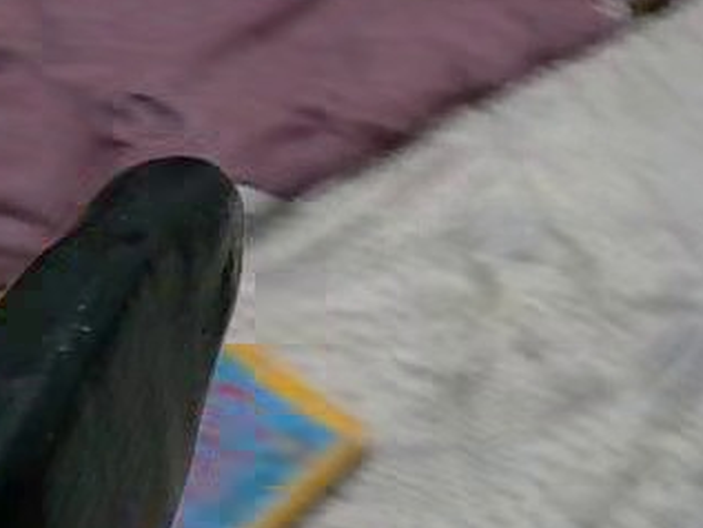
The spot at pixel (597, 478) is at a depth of 434 millimeters.
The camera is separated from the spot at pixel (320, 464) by 421 millimeters.
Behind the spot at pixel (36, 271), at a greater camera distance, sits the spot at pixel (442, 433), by 376 millimeters.
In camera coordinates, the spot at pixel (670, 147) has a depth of 700 millimeters.
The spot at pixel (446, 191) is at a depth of 622 millimeters.
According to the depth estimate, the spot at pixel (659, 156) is 685 millimeters from the camera.
